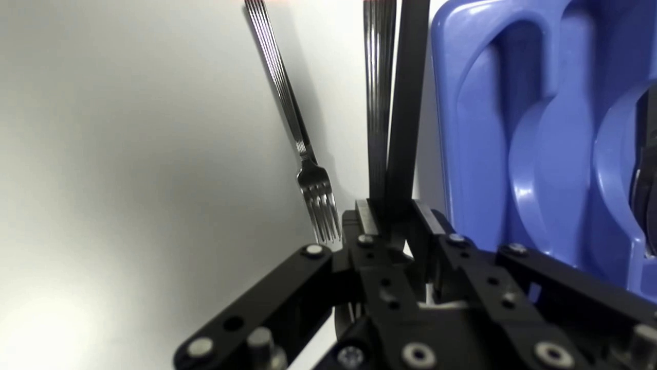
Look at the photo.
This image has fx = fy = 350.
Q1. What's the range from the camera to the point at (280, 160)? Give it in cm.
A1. Depth: 30.1 cm.

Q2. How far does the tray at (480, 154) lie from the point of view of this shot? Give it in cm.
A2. About 29.6 cm from the camera.

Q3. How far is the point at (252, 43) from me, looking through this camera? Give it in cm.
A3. It's about 27.1 cm away.

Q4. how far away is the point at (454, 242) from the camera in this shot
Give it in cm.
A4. 12.4 cm.

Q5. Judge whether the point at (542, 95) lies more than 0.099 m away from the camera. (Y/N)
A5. Y

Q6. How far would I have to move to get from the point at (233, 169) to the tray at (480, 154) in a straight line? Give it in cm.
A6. approx 21.0 cm

